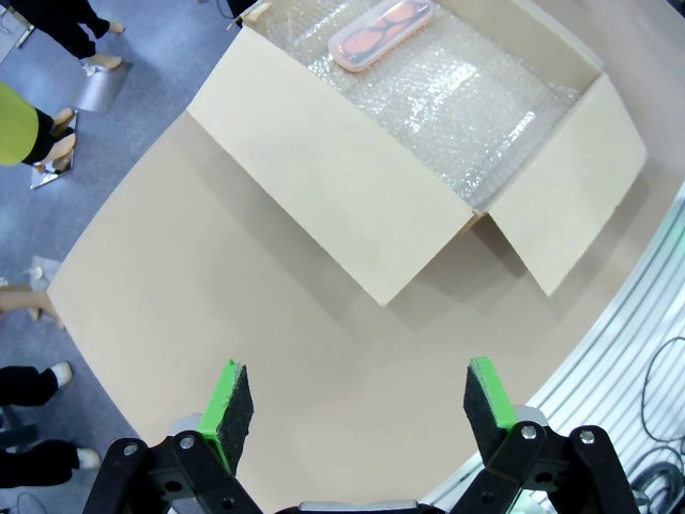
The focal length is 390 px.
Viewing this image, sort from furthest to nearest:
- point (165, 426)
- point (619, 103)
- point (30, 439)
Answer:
point (30, 439) > point (165, 426) > point (619, 103)

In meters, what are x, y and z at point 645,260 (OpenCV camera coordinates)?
(0.529, -0.004, 0.529)

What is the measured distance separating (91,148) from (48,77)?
81.1 centimetres

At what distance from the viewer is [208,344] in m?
0.460

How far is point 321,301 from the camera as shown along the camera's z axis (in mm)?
451

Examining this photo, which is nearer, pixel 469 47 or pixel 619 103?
pixel 619 103

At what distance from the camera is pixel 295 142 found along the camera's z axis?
389mm

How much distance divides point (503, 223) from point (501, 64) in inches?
10.58

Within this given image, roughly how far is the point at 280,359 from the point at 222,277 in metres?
0.124

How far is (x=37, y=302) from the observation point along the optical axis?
133.8 centimetres

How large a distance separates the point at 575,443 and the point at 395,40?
0.501 meters

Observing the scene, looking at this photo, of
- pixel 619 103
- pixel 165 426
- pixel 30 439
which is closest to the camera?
pixel 619 103

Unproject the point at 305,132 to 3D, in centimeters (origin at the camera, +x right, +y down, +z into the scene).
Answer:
(-3.8, -13.5, 38.4)

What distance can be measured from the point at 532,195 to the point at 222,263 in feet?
1.189

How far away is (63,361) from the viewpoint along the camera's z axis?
1461 millimetres

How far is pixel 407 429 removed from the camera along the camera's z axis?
1.396 ft

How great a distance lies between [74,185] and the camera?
1.523 m

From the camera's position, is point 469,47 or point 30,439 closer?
point 469,47

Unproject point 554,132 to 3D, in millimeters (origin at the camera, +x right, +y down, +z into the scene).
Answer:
(214, -131, 335)

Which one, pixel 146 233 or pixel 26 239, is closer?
pixel 146 233

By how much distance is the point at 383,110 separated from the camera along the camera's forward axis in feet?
1.512

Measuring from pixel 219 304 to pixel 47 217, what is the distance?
1.706 metres

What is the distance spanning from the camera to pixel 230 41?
5.006 ft
